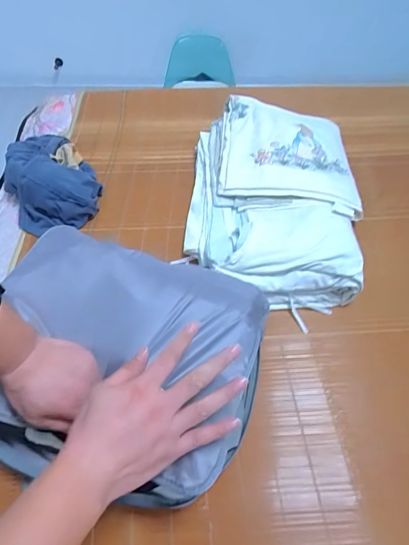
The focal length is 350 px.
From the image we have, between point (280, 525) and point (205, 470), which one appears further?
point (280, 525)

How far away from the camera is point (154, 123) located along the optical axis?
981 millimetres

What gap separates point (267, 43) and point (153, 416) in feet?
4.797

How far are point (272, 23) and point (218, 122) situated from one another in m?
0.677

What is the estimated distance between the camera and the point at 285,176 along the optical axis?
720 mm

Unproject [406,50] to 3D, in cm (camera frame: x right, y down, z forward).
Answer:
(74.3, -82.0, 128.9)

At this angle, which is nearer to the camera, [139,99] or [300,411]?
[300,411]

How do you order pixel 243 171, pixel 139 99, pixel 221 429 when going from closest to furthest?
pixel 221 429
pixel 243 171
pixel 139 99

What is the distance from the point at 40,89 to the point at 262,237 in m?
1.988

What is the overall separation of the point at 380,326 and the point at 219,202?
1.286ft

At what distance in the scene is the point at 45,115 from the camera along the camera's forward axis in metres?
0.963

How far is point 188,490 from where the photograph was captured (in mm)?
364

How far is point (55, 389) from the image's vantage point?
40.2cm

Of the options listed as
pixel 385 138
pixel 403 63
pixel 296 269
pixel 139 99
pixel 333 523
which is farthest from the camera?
pixel 403 63

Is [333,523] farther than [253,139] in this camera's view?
No

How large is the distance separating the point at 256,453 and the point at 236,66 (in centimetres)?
157.5

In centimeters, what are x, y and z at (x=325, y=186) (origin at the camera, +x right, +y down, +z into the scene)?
(24.6, -17.6, 71.1)

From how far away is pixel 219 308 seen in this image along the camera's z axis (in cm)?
49.2

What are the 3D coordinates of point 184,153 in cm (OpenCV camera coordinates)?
(-5.1, -30.3, 89.1)

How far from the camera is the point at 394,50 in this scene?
129.1 cm

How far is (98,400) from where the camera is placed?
350mm

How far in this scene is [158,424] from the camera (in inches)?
13.70

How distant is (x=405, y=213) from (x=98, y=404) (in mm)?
743
